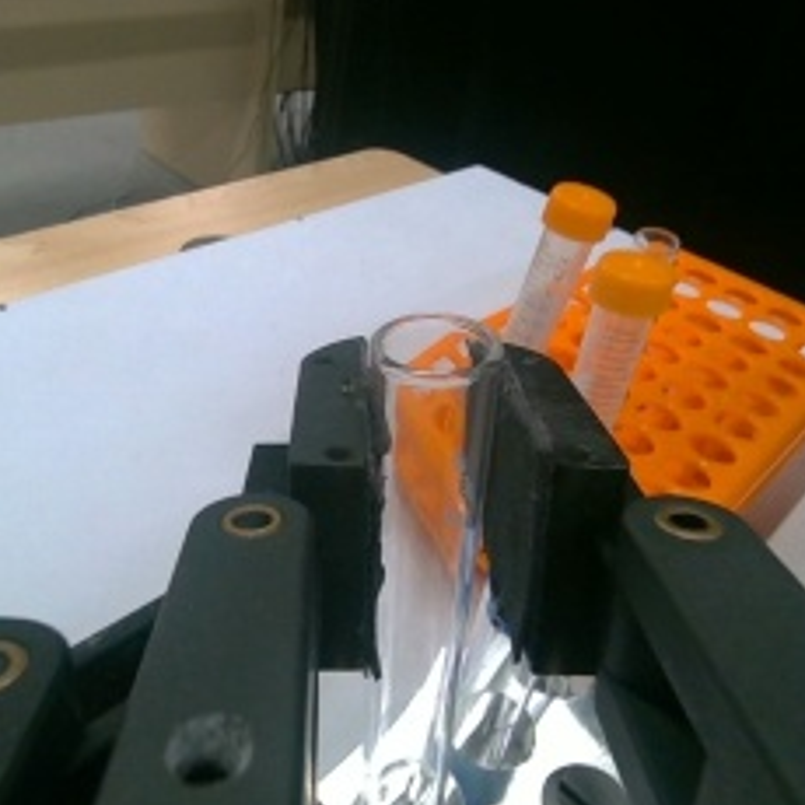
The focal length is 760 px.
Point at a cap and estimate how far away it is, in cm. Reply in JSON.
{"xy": [579, 208], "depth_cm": 23.2}
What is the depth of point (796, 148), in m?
0.972
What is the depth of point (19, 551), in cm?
25.9
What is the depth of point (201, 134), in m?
1.944
